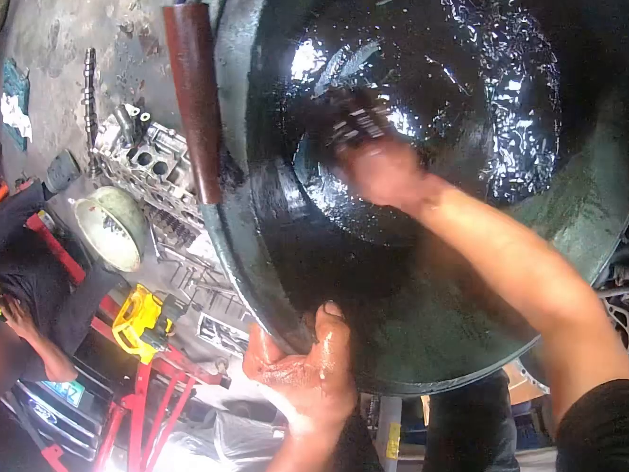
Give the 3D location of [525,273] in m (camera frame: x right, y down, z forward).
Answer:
(0.218, 0.036, 0.242)

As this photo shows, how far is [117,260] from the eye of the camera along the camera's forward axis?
2.938 feet

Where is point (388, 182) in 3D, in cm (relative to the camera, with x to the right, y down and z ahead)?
(8.4, -6.3, 32.2)

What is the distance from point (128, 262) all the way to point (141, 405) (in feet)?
3.259

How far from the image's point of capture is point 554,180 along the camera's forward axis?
15.21 inches

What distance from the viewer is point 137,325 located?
42.65 inches

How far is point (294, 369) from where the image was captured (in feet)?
0.578

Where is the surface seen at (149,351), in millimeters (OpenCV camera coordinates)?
(-756, 498, 1076)

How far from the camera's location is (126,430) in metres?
1.124

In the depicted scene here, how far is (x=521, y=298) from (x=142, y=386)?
71.04 inches

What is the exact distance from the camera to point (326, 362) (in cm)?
17.3

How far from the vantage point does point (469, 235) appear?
28.4cm

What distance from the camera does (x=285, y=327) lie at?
0.172m

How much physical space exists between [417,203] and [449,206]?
37 mm

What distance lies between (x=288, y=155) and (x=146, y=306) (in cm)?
112.6

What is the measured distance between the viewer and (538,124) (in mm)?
358
